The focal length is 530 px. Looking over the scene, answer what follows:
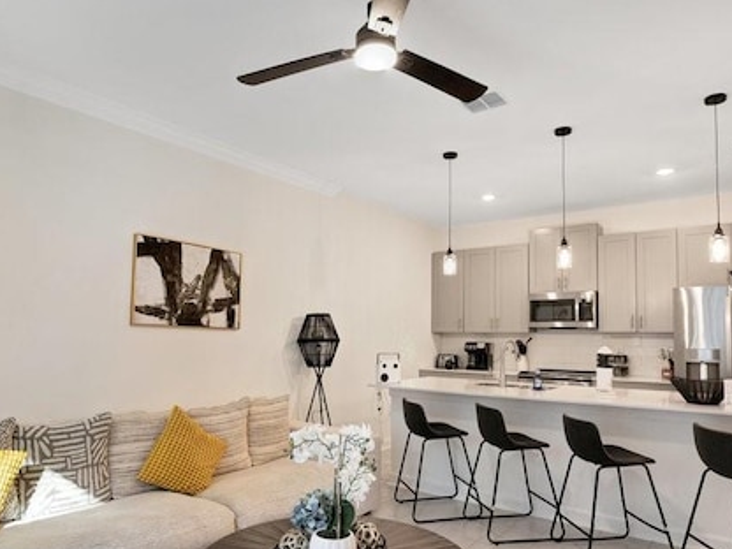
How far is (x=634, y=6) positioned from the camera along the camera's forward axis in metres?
2.49

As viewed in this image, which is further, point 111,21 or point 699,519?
point 699,519

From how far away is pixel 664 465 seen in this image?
3.49m

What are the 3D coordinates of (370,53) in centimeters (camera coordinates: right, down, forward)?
(2, -83, 209)

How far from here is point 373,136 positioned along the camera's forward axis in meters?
4.06

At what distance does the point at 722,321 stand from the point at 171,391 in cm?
458

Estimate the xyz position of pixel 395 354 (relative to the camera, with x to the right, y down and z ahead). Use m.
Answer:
(0.32, 0.91, 5.93)

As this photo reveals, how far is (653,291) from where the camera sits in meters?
5.33

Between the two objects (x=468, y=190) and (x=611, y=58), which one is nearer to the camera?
(x=611, y=58)

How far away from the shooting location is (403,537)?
226 centimetres

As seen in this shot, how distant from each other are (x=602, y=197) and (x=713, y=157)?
1.20 metres

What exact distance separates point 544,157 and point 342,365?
268 centimetres

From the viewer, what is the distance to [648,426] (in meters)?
3.57

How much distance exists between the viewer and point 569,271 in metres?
5.87

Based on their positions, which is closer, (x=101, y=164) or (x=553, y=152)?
(x=101, y=164)

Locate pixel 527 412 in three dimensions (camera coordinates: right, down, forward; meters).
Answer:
(1.25, 1.08, 4.08)

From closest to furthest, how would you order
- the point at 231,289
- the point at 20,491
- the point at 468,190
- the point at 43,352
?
the point at 20,491
the point at 43,352
the point at 231,289
the point at 468,190

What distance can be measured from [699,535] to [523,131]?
2.93 metres

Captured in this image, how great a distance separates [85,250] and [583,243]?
4.79 meters

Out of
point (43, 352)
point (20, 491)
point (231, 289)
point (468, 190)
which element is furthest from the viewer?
point (468, 190)

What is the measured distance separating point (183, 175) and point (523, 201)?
3480 mm

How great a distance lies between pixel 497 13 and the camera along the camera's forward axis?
8.41ft

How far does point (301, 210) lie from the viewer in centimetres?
498
